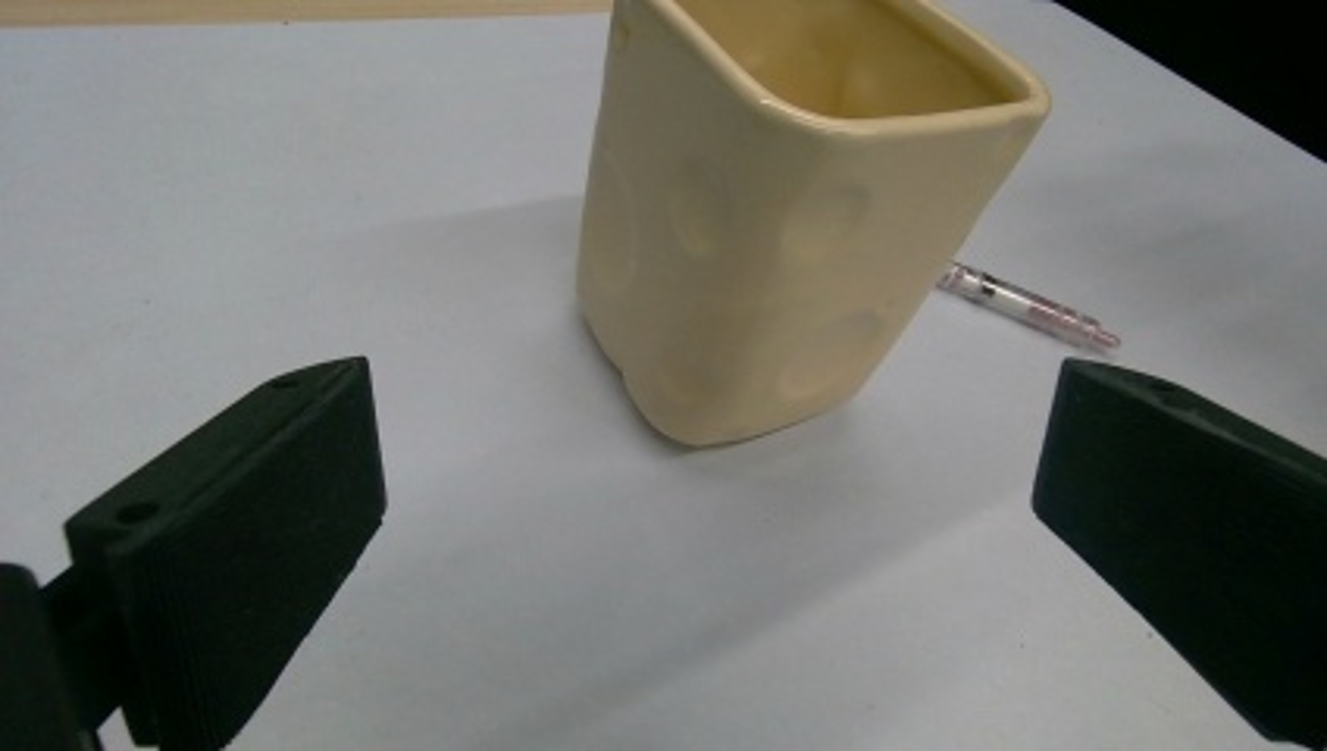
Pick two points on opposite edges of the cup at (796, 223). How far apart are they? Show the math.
Physical span ≈ 10.3 cm
Endpoints: (583, 223), (974, 223)
Span in the image = 974 − 583 = 391 px
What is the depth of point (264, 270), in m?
0.216
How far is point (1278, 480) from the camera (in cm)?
6.5
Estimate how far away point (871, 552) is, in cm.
19.6
